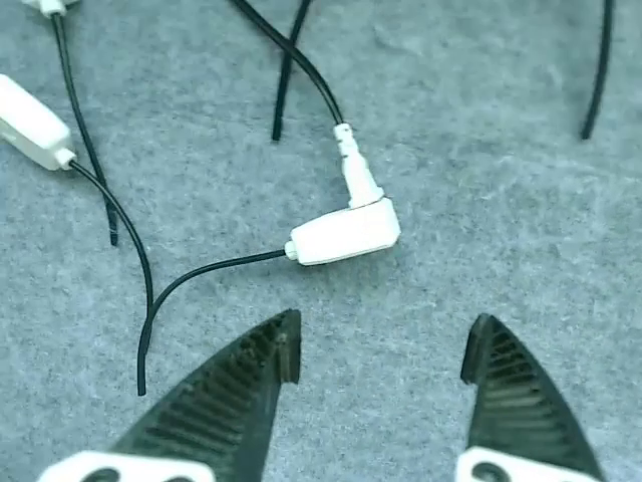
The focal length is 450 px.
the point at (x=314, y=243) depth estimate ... 22.3 cm
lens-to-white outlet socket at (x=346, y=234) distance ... 21.9 cm
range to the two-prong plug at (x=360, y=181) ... 21.5 cm
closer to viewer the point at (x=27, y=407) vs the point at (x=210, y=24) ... the point at (x=210, y=24)
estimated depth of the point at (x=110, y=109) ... 25.5 cm
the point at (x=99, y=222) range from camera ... 26.8 cm
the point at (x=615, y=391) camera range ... 22.7 cm
